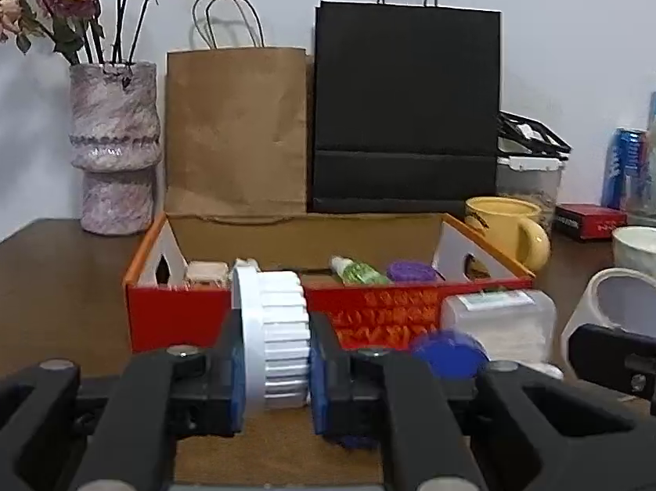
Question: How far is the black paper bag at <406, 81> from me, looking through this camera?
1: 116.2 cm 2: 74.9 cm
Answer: 2

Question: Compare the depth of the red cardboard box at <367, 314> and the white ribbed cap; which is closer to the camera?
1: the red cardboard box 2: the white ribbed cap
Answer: 2

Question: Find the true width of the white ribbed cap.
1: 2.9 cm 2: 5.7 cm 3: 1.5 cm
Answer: 3

